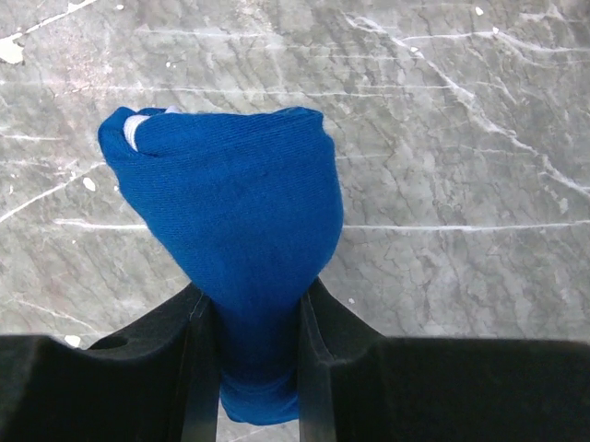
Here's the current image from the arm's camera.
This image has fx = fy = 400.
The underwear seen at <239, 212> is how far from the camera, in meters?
0.091 meters.
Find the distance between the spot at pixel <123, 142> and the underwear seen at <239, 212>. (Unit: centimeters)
3.1 centimeters.
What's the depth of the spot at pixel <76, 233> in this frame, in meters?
0.233 meters.
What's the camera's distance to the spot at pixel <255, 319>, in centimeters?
10.4 centimeters.
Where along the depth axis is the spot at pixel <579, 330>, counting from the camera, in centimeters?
26.5 centimeters.
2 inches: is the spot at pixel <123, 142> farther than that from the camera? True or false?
True.
